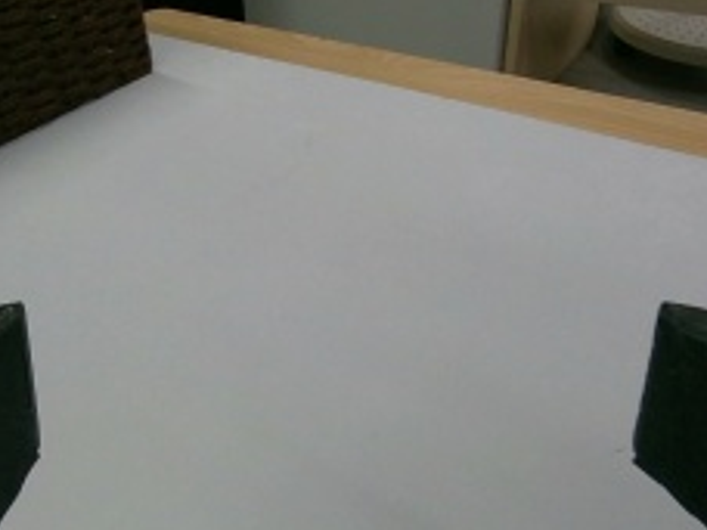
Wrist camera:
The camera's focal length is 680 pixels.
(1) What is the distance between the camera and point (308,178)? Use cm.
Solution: 40.5 centimetres
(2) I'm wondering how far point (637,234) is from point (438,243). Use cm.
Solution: 9.7 centimetres
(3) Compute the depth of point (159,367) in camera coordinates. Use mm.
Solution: 289 millimetres
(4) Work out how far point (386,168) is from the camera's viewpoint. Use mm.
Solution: 410 millimetres
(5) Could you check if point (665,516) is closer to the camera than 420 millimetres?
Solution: Yes
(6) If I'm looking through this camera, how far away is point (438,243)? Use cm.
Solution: 35.2 centimetres
